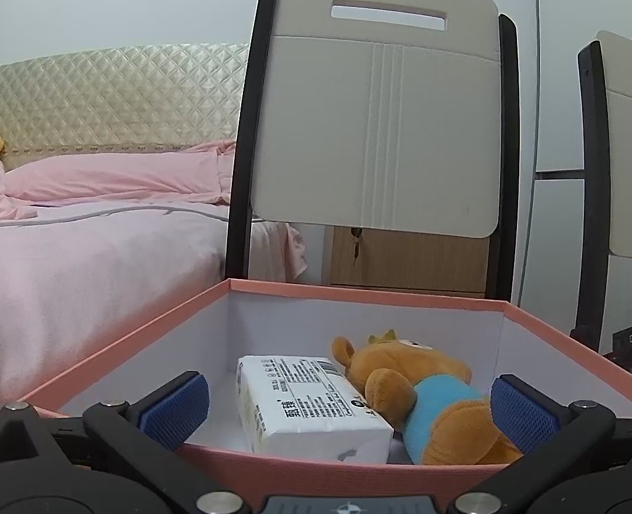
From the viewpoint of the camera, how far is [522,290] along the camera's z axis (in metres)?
1.40

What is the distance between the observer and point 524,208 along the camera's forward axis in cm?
135.9

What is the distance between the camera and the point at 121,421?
0.283 feet

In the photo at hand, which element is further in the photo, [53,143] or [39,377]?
[53,143]

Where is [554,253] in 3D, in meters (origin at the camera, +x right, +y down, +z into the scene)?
(0.726, -0.015, 1.208)

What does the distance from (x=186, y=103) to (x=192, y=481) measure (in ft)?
4.30

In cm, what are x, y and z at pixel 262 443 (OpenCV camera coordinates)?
(-3.5, 11.6, 25.8)

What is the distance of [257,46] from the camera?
0.49m

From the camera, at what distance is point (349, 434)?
0.27 m

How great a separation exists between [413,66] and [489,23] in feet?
0.43

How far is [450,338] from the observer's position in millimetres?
442

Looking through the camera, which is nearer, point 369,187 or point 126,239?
point 126,239

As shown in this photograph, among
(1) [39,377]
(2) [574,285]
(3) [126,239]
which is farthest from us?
(2) [574,285]

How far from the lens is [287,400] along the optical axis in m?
0.29

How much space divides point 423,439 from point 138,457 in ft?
0.80

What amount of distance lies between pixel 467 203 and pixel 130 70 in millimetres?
1165

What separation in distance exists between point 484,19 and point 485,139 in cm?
17.3

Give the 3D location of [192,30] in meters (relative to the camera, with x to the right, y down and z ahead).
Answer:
(-0.415, -0.738, 1.268)

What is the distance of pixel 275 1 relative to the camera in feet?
1.62

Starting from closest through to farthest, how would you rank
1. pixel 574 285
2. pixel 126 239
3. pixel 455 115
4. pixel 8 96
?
pixel 126 239 < pixel 455 115 < pixel 574 285 < pixel 8 96

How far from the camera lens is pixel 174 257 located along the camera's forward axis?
1.298ft

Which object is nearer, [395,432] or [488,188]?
[395,432]

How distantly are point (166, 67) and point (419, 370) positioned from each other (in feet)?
4.03
